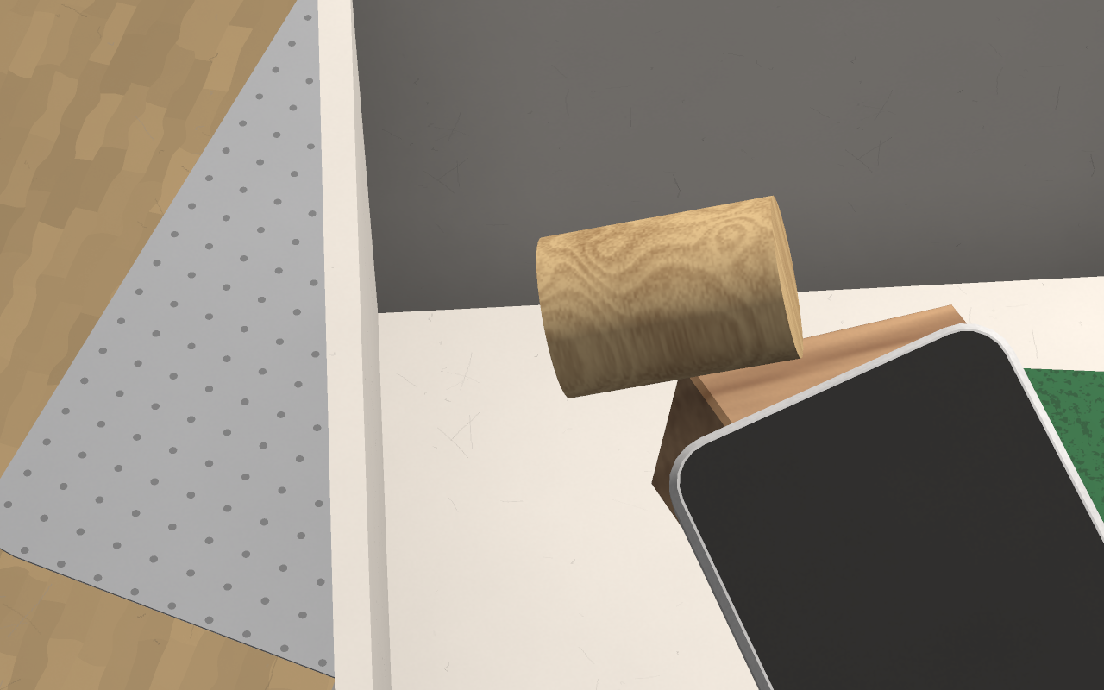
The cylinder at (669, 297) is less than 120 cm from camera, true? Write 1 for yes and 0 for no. 1
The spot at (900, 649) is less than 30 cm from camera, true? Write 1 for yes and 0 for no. 0
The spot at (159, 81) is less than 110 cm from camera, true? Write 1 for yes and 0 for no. 0
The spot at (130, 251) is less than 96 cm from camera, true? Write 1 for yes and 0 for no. 0
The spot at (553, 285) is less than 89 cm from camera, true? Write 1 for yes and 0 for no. 1
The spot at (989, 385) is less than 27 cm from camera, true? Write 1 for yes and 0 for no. 0
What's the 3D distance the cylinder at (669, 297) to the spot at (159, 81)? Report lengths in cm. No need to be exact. 98 cm
